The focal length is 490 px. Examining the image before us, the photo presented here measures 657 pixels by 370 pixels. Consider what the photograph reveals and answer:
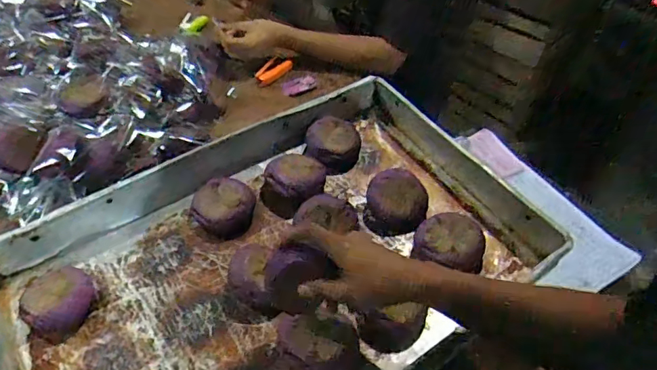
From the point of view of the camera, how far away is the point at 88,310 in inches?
23.36

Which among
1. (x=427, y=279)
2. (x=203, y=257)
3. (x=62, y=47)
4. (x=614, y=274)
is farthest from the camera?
(x=62, y=47)

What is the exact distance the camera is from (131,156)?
30.88 inches

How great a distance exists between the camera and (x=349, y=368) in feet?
1.77

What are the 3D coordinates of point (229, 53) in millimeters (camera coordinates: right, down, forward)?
(-218, -288, 1078)

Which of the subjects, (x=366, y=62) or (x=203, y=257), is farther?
(x=366, y=62)

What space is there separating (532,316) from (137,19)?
118.4 centimetres

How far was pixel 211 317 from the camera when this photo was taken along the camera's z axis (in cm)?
59.3

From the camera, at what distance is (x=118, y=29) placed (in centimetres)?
107.0

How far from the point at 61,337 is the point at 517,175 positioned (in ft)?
2.38

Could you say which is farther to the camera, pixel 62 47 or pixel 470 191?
pixel 62 47

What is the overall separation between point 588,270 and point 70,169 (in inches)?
30.65

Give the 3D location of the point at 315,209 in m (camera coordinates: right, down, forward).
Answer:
(-0.018, 0.033, 0.654)

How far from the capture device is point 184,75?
0.96m

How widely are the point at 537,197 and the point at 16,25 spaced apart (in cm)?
107.6

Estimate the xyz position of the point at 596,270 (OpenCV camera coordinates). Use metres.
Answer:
(0.398, 0.126, 0.730)

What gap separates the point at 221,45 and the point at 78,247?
57.3cm

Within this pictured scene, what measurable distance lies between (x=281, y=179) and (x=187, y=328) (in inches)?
9.05

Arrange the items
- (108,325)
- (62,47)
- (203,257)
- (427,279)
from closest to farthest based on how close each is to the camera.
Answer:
1. (427,279)
2. (108,325)
3. (203,257)
4. (62,47)

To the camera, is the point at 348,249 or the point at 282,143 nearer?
the point at 348,249

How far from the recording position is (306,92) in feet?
3.45

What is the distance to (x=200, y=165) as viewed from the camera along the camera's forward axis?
711 mm

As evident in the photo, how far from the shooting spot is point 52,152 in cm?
71.1
